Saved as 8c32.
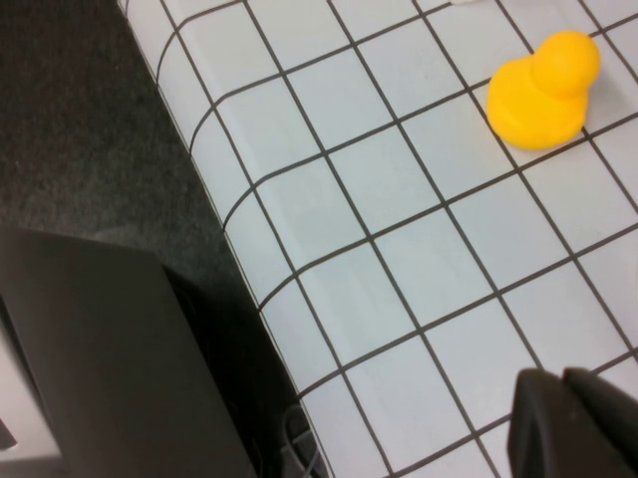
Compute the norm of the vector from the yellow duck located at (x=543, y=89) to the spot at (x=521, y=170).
about 4.5 cm

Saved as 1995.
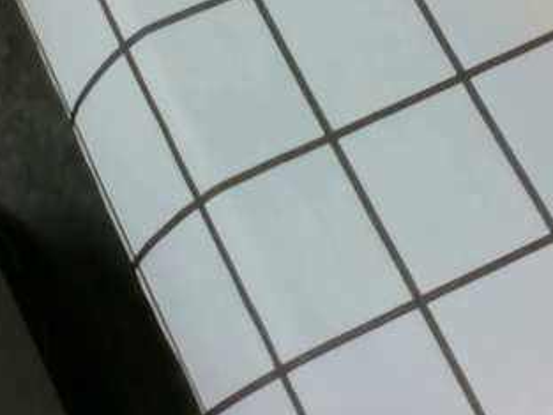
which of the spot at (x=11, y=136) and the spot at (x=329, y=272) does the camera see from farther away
the spot at (x=11, y=136)

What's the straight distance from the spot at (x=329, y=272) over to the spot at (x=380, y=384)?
about 3.4 cm

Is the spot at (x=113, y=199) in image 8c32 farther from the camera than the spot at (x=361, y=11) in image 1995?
yes

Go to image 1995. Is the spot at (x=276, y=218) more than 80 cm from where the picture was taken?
no

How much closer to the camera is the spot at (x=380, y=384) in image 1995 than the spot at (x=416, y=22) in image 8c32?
4.5 cm

